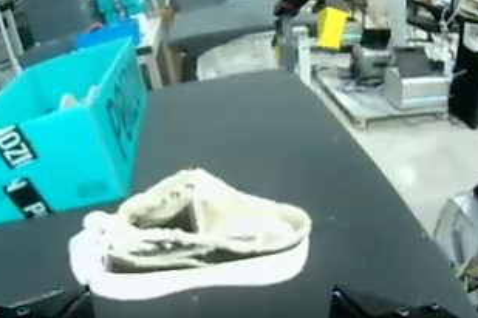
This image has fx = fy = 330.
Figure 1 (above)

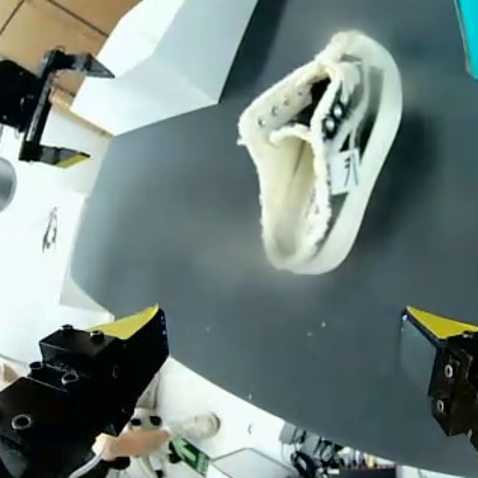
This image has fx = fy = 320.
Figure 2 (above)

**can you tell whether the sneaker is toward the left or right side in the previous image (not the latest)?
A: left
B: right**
A

